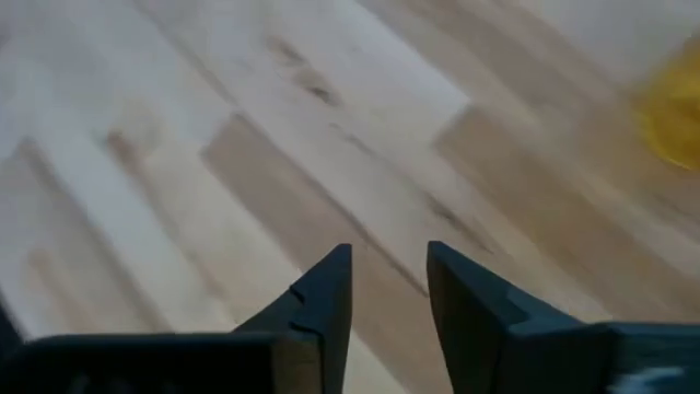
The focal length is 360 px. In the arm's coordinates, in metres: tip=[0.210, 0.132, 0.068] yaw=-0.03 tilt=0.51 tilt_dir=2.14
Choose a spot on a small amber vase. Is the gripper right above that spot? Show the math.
Small amber vase: at (667, 107)
Going straight down, the gripper lands at: (423, 241)
Gap right in the image ≈ 0.111 m
Gap up in the image ≈ 0.063 m
Image right, in the arm's axes = (cos(yaw), sin(yaw)) = (cos(-0.03), sin(-0.03)) = (1.000, -0.030)
Image up, in the arm's axes = (-sin(yaw), cos(yaw)) = (0.030, 1.000)
Move = gap right · image right + gap up · image up = 0.111 · (1.000, -0.030) + 0.063 · (0.030, 1.000) = (0.113, 0.060) m
Target = tip + move = (0.210, 0.132) + (0.113, 0.060) = (0.323, 0.192) m
Distance to move = √(0.113² + 0.060²) = 0.128 m
Lined up (within 0.02 m)? 0.128 ≥ 0.02, so no
